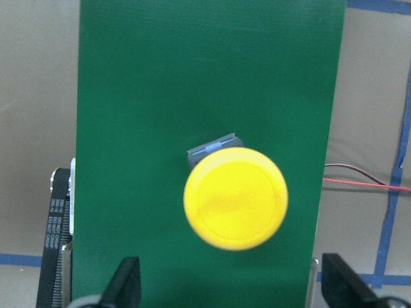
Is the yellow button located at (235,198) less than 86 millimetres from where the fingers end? yes
